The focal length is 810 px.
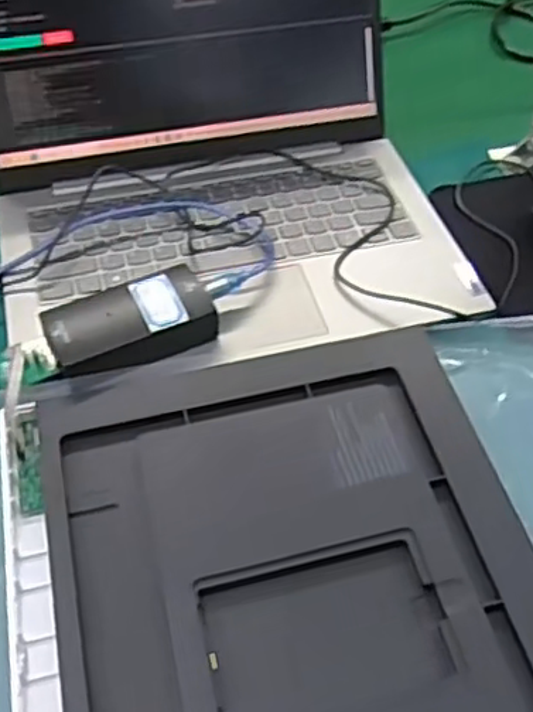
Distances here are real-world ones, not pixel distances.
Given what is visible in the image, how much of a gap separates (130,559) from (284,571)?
81 mm

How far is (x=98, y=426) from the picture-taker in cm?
48.3

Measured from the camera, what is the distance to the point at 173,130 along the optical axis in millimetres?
665

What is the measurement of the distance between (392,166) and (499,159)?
0.328 ft

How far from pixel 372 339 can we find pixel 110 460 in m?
0.18

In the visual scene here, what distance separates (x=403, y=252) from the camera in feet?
1.98

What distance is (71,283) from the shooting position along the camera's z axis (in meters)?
0.58

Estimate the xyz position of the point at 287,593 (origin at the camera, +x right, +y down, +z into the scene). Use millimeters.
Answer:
(11, 124, 421)

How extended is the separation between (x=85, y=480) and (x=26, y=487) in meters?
0.04

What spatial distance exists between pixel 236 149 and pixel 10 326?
24.7 centimetres

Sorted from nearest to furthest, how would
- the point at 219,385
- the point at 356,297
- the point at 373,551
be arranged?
the point at 373,551 < the point at 219,385 < the point at 356,297

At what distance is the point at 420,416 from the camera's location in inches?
19.12

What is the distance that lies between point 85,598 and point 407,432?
0.20m

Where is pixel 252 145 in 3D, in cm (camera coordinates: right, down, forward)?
(-1.2, -17.5, 68.1)

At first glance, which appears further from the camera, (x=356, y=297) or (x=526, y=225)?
(x=526, y=225)

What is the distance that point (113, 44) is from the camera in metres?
0.63

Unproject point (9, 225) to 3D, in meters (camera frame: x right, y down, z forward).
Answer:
(-0.194, -0.098, 0.619)

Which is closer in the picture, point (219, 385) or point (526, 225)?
point (219, 385)

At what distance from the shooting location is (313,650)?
40.3cm

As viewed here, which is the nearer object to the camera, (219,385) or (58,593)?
(58,593)

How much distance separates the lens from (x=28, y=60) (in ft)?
2.03

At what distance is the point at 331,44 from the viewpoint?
0.67 meters

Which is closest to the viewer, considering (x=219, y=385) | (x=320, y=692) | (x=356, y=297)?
(x=320, y=692)
